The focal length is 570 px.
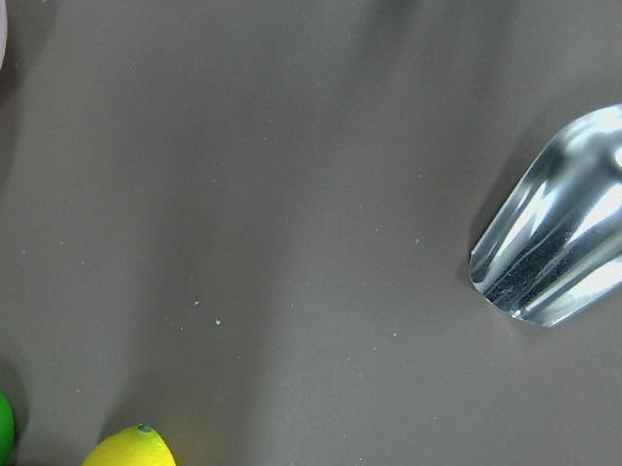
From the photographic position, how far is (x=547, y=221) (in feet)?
1.162

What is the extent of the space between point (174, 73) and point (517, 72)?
224mm

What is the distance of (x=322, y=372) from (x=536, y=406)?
0.141 metres

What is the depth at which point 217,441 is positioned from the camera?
385 mm

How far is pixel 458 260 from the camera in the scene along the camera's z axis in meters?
0.377

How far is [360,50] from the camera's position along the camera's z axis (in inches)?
14.74

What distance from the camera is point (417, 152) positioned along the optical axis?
0.375 m

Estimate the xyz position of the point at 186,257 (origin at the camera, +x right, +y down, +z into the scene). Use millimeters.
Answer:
(-84, 17, 382)

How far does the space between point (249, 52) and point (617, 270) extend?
0.269 m

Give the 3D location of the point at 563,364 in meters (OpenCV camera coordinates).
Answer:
(0.164, 0.085, 0.378)

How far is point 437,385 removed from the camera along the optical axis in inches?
14.97

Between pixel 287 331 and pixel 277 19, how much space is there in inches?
8.16

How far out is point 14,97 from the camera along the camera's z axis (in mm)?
381

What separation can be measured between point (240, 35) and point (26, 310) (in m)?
0.236

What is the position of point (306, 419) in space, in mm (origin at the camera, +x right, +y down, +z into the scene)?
(-3, 125, 383)

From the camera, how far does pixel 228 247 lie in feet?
1.249

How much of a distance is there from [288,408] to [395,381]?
73mm

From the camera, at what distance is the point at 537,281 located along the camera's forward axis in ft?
1.183
